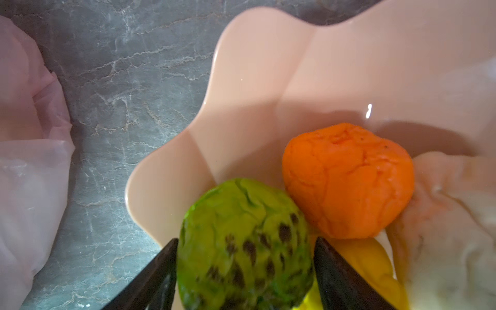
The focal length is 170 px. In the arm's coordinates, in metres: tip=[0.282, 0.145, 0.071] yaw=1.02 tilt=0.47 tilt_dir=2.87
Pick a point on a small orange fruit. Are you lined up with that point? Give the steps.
Small orange fruit: at (347, 179)
Going straight down, the gripper lands at: (243, 250)
Offset right in the picture ~ 0.052 m
Offset up in the picture ~ 0.037 m
Picture right, in the arm's axes = (cos(yaw), sin(yaw)) = (cos(1.02), sin(1.02)) = (0.523, 0.852)
Picture up, in the arm's axes = (-sin(yaw), cos(yaw)) = (-0.852, 0.523)
Move = offset right * picture right + offset up * picture up = 0.052 * (0.523, 0.852) + 0.037 * (-0.852, 0.523) = (-0.004, 0.064) m
Target = tip + move = (0.282, 0.145) + (-0.004, 0.064) = (0.278, 0.209) m
Distance to move = sqrt((-0.004)**2 + 0.064**2) = 0.064 m
Lined up (within 0.02 m)? 0.064 >= 0.02, so no
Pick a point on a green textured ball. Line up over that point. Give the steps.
Green textured ball: at (235, 214)
Going straight down, the gripper lands at: (243, 250)
Offset right in the picture ~ -0.002 m
Offset up in the picture ~ 0.024 m
Picture right, in the arm's axes = (cos(yaw), sin(yaw)) = (cos(1.02), sin(1.02)) = (0.523, 0.852)
Picture up, in the arm's axes = (-sin(yaw), cos(yaw)) = (-0.852, 0.523)
Move = offset right * picture right + offset up * picture up = -0.002 * (0.523, 0.852) + 0.024 * (-0.852, 0.523) = (-0.021, 0.011) m
Target = tip + move = (0.282, 0.145) + (-0.021, 0.011) = (0.261, 0.156) m
Distance to move = sqrt((-0.021)**2 + 0.011**2) = 0.024 m
Already lined up (within 0.02 m)? 0.024 >= 0.02, so no
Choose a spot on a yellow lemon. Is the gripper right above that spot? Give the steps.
Yellow lemon: at (376, 265)
Going straight down, the gripper lands at: (243, 250)
Offset right in the picture ~ 0.069 m
Offset up in the picture ~ -0.006 m
Picture right, in the arm's axes = (cos(yaw), sin(yaw)) = (cos(1.02), sin(1.02)) = (0.523, 0.852)
Picture up, in the arm's axes = (-sin(yaw), cos(yaw)) = (-0.852, 0.523)
Move = offset right * picture right + offset up * picture up = 0.069 * (0.523, 0.852) + (-0.006) * (-0.852, 0.523) = (0.041, 0.056) m
Target = tip + move = (0.282, 0.145) + (0.041, 0.056) = (0.323, 0.201) m
Distance to move = sqrt(0.041**2 + 0.056**2) = 0.069 m
Lined up (within 0.02 m)? 0.069 >= 0.02, so no
